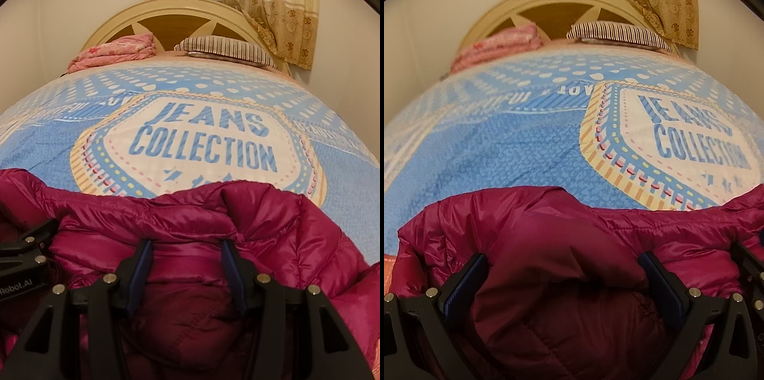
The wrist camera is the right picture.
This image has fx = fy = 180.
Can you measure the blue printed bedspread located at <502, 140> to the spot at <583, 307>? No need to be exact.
18 cm
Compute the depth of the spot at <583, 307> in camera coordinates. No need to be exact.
7 cm
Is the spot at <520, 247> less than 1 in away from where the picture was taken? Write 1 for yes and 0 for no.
0
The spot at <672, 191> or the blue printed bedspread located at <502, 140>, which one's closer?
the spot at <672, 191>
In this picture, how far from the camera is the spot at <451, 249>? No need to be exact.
9 cm
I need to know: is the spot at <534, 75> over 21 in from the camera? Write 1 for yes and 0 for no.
0
